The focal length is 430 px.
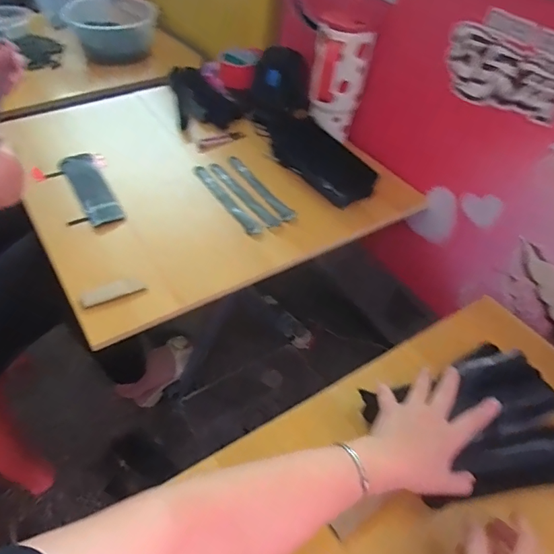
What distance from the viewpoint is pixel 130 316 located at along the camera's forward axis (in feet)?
1.760

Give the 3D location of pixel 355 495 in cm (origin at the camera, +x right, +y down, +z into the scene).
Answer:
(6.3, 17.6, 34.3)

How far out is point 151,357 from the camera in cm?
96.2

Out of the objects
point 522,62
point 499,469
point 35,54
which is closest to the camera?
point 499,469

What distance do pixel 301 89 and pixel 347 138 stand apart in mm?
132

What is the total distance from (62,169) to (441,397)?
68.5 cm

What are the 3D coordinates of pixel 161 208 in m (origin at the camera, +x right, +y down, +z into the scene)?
(-0.181, -0.105, 0.660)

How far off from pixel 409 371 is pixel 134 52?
4.065 ft

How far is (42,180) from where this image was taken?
0.705 meters

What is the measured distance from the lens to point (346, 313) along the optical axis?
4.079 feet

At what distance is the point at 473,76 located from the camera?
65.8cm

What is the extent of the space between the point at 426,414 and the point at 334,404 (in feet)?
0.373

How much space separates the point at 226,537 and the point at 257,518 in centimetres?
2.6

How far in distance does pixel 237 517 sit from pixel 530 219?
1.971 ft

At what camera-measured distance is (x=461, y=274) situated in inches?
30.81

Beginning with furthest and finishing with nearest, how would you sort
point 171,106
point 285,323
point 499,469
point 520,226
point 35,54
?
point 35,54 → point 285,323 → point 171,106 → point 520,226 → point 499,469

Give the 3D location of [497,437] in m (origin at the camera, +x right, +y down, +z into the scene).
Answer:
(0.233, 0.173, 0.467)

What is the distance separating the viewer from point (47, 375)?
957 millimetres

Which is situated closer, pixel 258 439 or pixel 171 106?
pixel 258 439

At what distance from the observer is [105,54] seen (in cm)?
124.7

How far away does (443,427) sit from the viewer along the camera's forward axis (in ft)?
1.409

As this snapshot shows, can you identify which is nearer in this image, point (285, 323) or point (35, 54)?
point (285, 323)

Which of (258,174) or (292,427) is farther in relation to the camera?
(258,174)
